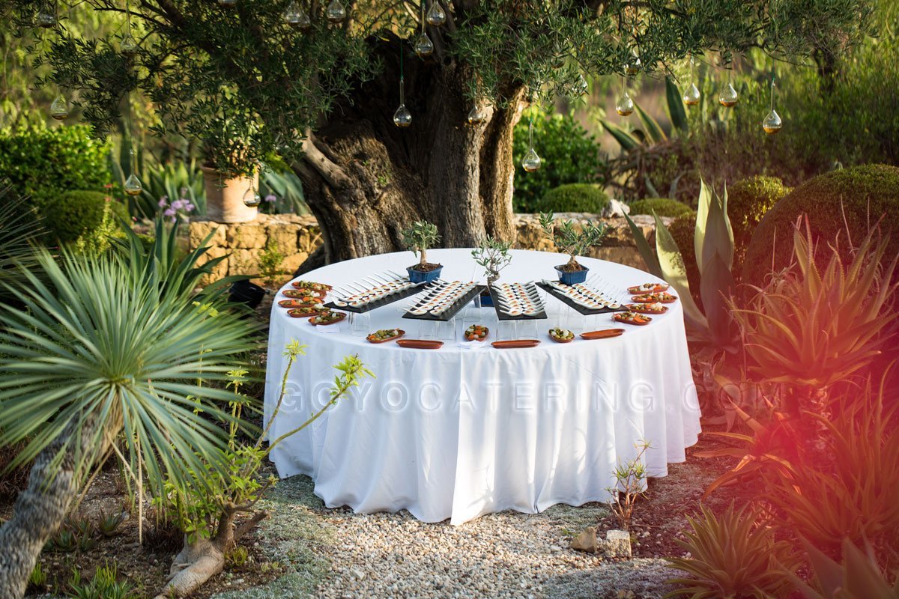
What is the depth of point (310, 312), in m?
4.387
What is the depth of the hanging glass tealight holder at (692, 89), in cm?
494.1
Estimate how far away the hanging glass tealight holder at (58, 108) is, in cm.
459.0
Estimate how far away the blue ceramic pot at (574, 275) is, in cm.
467.2
